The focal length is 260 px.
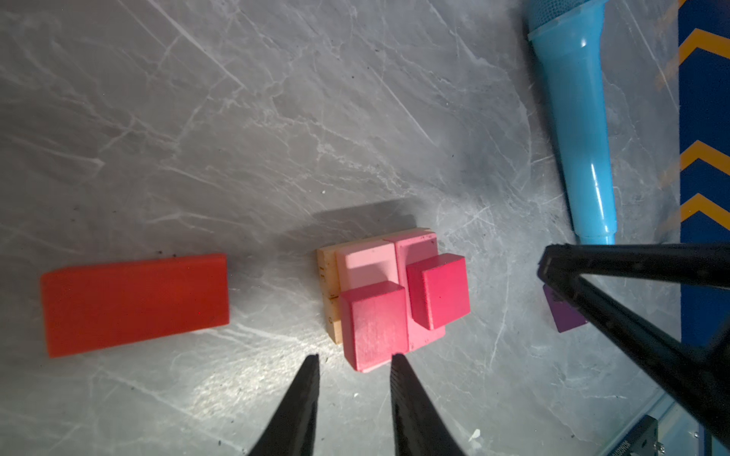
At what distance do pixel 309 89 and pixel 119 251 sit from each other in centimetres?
11.9

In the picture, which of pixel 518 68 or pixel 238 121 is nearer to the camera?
pixel 238 121

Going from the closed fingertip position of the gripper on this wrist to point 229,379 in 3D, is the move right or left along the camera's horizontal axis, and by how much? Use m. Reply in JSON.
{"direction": "left", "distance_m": 0.065}

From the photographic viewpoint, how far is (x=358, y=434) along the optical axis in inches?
6.57

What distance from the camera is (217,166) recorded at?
0.419 ft

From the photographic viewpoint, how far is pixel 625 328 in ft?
0.31

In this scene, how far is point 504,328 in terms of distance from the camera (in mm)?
226

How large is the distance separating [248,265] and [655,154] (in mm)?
525

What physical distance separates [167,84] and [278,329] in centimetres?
12.6

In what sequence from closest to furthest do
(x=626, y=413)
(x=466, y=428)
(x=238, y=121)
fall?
(x=238, y=121), (x=466, y=428), (x=626, y=413)

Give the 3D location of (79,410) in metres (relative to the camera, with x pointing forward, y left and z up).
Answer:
(0.109, 0.118, -0.075)

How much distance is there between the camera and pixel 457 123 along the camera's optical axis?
0.20 m

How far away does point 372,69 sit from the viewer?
0.534ft

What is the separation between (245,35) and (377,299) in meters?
0.14

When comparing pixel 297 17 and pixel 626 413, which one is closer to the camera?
pixel 297 17

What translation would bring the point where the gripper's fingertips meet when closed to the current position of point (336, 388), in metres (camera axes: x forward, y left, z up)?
(0.065, 0.011, -0.045)

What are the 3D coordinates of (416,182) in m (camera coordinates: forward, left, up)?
(0.180, -0.043, 0.027)

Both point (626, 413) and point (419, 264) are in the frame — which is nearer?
point (419, 264)

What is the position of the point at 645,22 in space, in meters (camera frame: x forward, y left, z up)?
(0.326, -0.369, 0.239)

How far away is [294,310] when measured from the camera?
5.76 inches

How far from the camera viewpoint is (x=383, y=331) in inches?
4.69

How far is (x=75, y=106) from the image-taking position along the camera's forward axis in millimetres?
105

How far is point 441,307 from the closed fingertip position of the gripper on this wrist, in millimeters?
61

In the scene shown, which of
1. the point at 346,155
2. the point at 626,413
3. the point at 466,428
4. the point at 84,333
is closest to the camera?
the point at 84,333

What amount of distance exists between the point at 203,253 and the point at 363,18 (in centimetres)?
15.9

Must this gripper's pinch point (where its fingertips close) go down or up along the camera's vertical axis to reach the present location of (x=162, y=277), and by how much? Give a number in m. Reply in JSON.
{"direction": "up", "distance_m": 0.030}

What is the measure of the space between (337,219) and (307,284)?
40 mm
